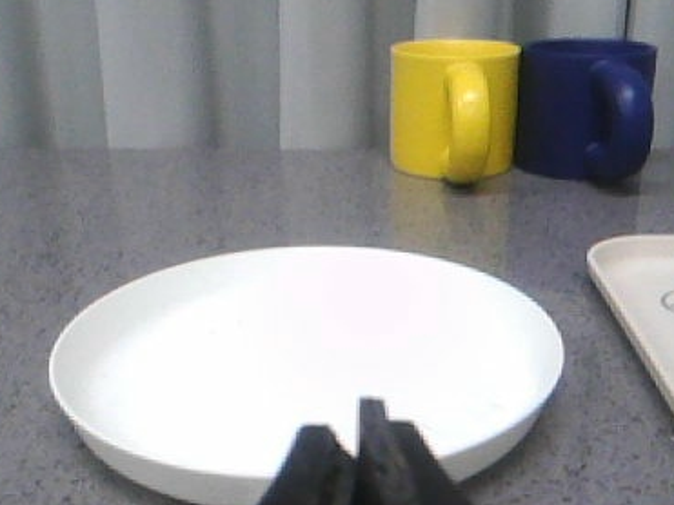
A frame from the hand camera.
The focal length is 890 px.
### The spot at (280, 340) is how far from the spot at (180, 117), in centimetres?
37 cm

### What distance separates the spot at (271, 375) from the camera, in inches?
13 in

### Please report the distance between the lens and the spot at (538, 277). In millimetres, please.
433 mm

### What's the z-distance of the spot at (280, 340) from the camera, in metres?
0.37 m

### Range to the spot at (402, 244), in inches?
19 in

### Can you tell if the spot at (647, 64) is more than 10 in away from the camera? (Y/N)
Y

